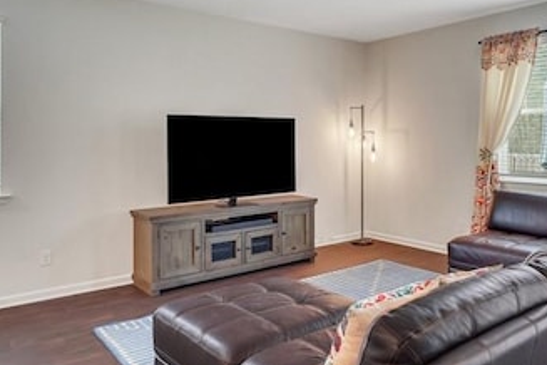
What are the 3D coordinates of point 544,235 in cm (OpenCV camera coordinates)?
(237, 46, 401)

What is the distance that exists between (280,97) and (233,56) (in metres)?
0.74

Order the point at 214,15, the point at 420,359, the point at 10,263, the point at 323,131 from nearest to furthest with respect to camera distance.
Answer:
the point at 420,359 < the point at 10,263 < the point at 214,15 < the point at 323,131

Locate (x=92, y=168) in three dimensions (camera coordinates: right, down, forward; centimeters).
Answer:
(-156, -15, 461)

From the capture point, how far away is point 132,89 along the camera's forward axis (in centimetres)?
473

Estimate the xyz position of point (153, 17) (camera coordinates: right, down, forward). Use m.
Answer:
(-1.14, -1.61, 4.78)

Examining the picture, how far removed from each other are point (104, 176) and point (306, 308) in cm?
275

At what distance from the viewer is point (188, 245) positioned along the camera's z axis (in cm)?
458

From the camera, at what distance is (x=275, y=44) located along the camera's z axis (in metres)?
5.56

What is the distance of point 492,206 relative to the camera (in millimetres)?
4525

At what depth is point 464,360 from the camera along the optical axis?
129cm

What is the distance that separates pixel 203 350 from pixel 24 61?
308 centimetres

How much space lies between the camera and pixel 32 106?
14.1 ft

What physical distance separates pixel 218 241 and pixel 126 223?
0.87 meters

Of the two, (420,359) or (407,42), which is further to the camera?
(407,42)

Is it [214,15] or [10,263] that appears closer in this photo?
[10,263]

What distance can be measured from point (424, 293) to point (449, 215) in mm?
4075

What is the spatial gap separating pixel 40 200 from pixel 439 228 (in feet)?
13.1

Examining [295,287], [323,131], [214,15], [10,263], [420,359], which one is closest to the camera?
[420,359]

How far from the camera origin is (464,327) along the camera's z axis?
4.52 ft

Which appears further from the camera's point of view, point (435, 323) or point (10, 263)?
point (10, 263)

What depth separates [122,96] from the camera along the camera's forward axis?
469 cm

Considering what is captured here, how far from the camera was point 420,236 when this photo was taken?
5764mm
